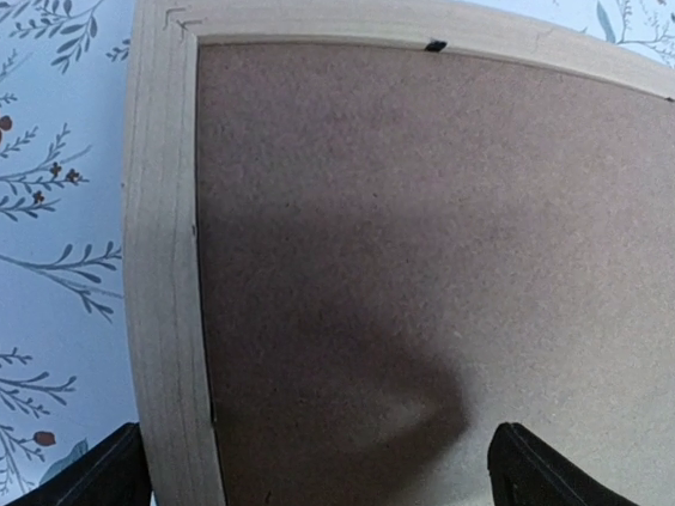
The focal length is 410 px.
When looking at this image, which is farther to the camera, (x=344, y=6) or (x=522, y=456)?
(x=344, y=6)

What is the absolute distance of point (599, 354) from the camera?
0.435ft

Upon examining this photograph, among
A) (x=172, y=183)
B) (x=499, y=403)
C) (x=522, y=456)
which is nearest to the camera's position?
(x=522, y=456)

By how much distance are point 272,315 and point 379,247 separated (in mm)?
35

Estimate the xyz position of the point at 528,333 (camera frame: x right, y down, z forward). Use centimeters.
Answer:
(6.4, 2.7, 12.4)

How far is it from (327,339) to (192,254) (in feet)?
0.140

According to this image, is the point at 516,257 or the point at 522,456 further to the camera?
the point at 516,257

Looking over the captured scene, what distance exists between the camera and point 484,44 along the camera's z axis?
0.395 ft

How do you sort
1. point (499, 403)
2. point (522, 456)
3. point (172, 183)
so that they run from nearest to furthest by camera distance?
point (522, 456) < point (172, 183) < point (499, 403)

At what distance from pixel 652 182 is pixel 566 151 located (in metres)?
0.061

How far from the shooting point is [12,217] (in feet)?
0.323

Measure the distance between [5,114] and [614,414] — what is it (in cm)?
25.5

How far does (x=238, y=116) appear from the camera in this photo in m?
0.108

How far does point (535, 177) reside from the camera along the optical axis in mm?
128

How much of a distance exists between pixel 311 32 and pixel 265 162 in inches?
1.66

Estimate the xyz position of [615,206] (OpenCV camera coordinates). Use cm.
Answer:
(11.3, -1.8, 13.9)

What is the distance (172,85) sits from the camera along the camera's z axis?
0.101 metres

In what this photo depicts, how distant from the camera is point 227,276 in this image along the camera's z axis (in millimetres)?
106

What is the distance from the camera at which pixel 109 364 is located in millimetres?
105

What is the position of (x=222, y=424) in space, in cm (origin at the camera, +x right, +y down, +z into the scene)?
(-3.1, 4.7, 10.2)

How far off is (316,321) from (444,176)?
5.8 centimetres

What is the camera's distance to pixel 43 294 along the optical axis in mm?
100
